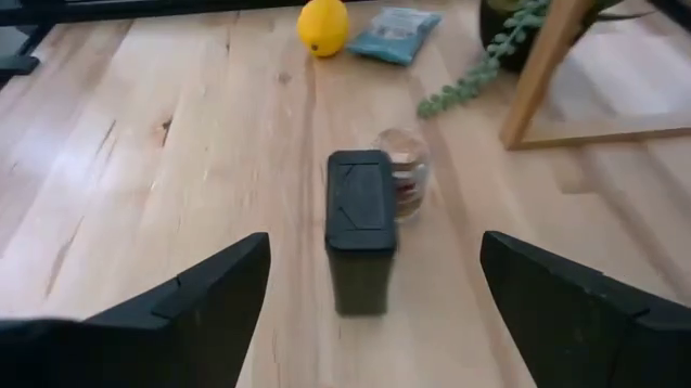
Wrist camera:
The 3D distance between point column 570, row 311 and point column 426, row 351 comes to 13.8 cm.
Measured from the camera, point column 426, row 351 is 19.4 cm away.
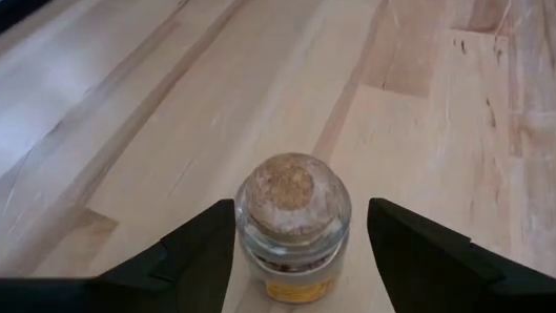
The 3D distance between point column 286, row 192 and point column 233, row 207 comes to 2.0 cm.
Measured from the camera, point column 510, row 125 is 19.8 cm away.
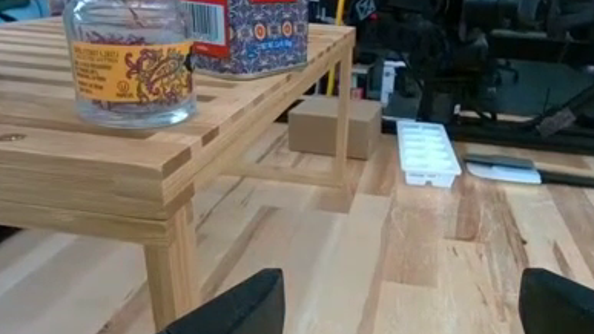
The 3D distance between point column 448, row 319 and point column 122, row 259 comes to 26.1 cm.
Measured from the camera, point column 442, row 160 is 58.3 cm away.
